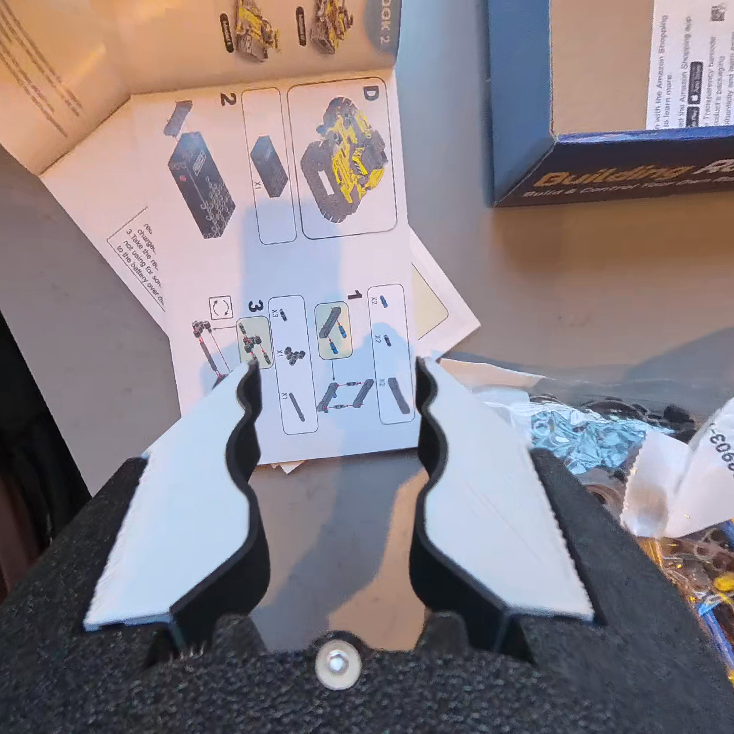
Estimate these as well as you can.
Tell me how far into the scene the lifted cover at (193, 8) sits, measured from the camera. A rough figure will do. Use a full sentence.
The lifted cover at (193, 8) has a depth from the camera of 181 mm.

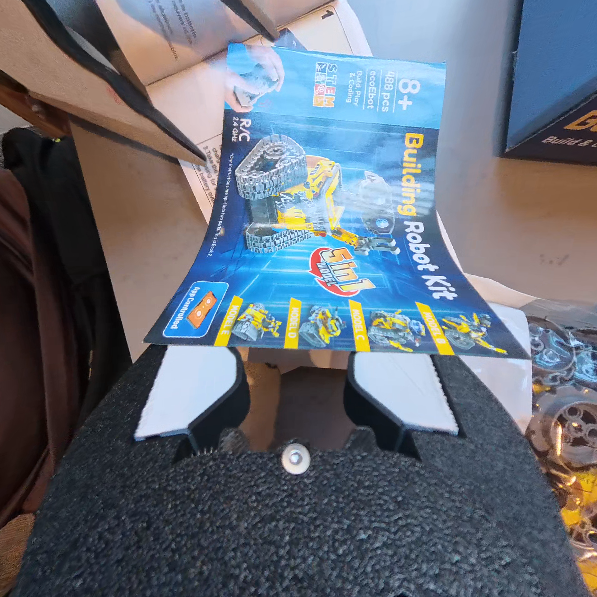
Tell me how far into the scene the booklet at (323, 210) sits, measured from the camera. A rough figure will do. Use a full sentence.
The booklet at (323, 210) has a depth from the camera of 145 mm.

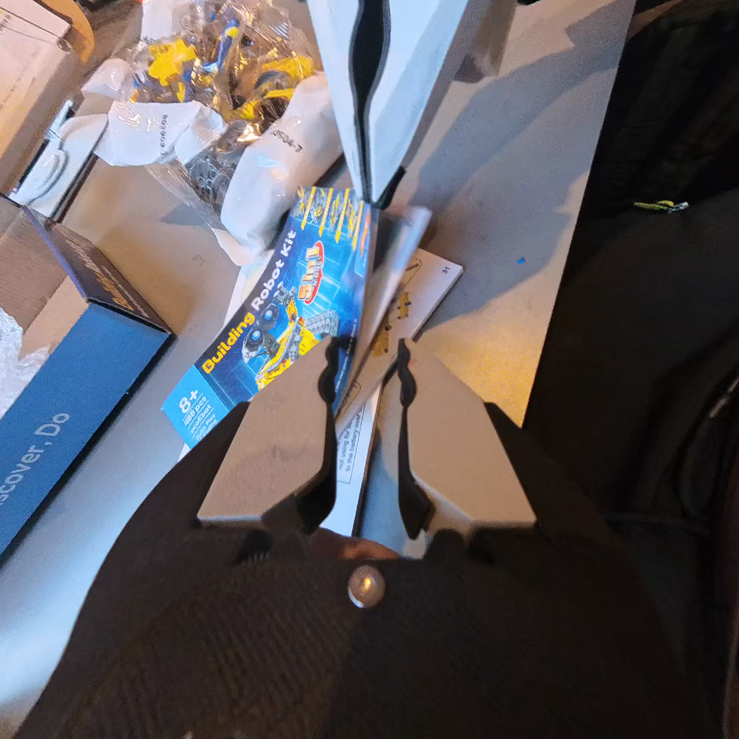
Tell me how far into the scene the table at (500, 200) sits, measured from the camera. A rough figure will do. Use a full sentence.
The table at (500, 200) has a depth from the camera of 180 mm.

